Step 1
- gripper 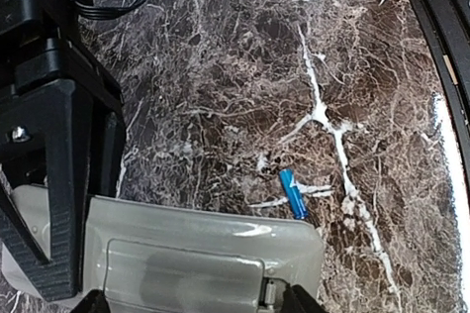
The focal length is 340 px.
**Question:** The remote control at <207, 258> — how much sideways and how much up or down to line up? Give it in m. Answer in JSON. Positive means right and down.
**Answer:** {"right_m": 0.004, "down_m": -0.002}

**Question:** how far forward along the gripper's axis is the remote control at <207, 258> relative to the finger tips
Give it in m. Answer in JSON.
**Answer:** {"answer_m": 0.019}

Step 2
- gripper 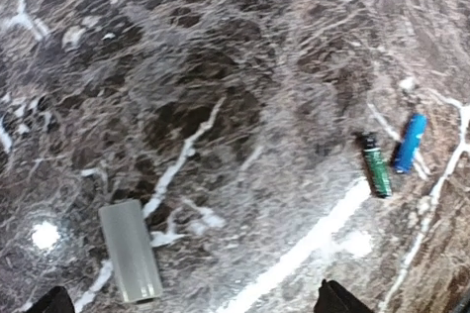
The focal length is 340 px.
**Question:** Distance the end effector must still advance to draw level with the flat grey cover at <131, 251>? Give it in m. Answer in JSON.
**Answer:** {"answer_m": 0.069}

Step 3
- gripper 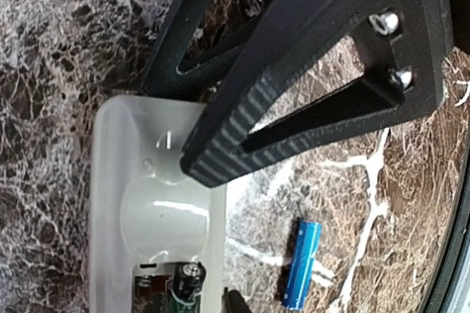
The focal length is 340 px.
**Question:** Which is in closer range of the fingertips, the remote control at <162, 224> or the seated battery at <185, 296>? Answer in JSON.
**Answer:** {"answer": "seated battery"}

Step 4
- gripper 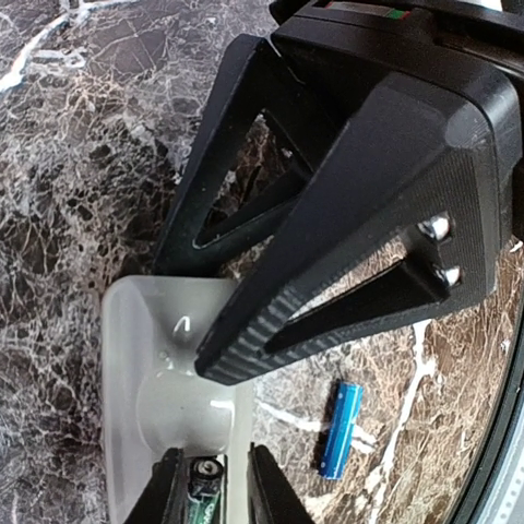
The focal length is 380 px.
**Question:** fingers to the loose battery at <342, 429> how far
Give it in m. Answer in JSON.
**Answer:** {"answer_m": 0.072}

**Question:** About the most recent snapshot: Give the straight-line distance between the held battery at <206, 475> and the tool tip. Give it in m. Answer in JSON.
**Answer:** {"answer_m": 0.008}

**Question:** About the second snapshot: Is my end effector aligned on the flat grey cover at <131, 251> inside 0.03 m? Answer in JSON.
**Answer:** {"answer": false}

